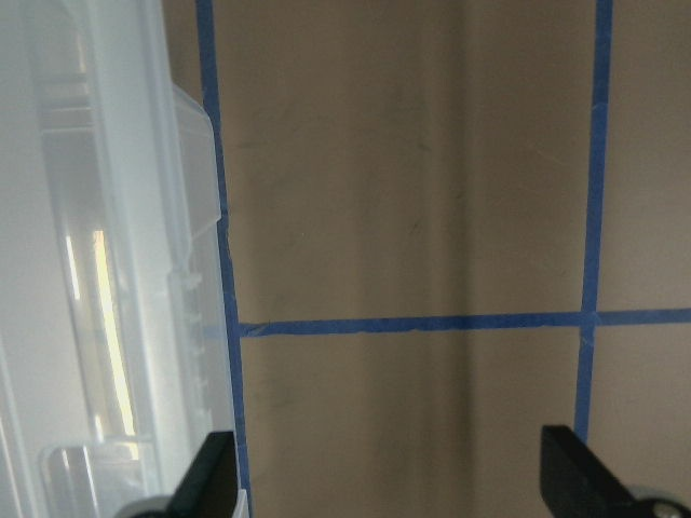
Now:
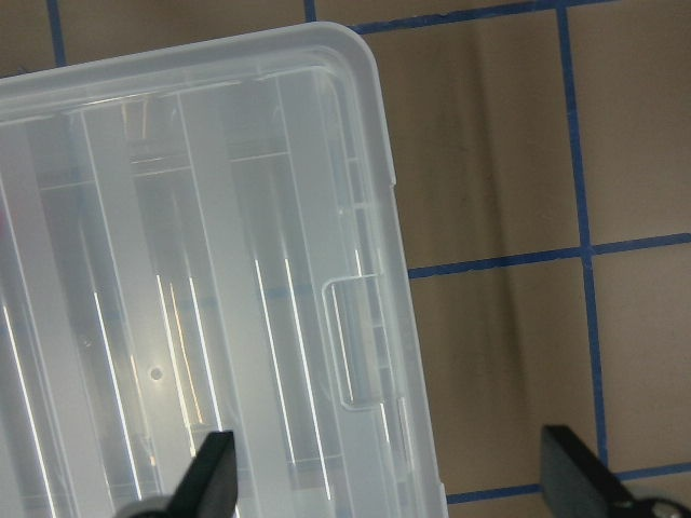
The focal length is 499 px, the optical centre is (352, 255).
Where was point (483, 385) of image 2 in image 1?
[415, 489]
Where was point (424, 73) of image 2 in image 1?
[373, 17]
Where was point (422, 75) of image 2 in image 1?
[369, 19]
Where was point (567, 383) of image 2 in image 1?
[534, 496]
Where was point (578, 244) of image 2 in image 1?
[578, 308]
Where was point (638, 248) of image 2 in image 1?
[666, 322]
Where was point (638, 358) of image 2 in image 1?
[639, 472]
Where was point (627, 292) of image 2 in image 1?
[639, 383]
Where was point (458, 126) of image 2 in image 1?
[418, 110]
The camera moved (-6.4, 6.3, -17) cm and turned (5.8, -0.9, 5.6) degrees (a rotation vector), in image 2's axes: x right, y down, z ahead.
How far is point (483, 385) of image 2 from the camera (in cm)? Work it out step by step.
Match in image 1: (415, 489)
Lens distortion: small
Corrected for the turn = (415, 489) rotated by (-5.8, 0.9, -5.6) degrees = (453, 546)
Parallax in y = 546 − 385 = 161 px
Pixels from centre = 546 − 255 = 291 px
Depth = (focal length × move down − pixels from centre × move ahead) ÷ parallax = (499 × 6.3 − 291 × (-17)) ÷ 161 = (3143.7 − (-4947)) ÷ 161 = 8090.7 ÷ 161 = 50.3 cm
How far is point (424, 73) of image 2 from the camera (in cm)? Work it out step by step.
Match in image 1: (373, 17)
Lens distortion: small
Corrected for the turn = (373, 17) rotated by (-5.8, 0.9, -5.6) degrees = (360, 75)
Parallax in x = 360 − 424 = -64 px
Pixels from centre = 360 − 352 = 8 px
Depth = (focal length × move right − pixels from centre × move ahead) ÷ parallax = (499 × (-6.4) − 8 × (-17)) ÷ (-64) = (-3193.6 − (-136)) ÷ (-64) = -3057.6 ÷ (-64) = 47.8 cm
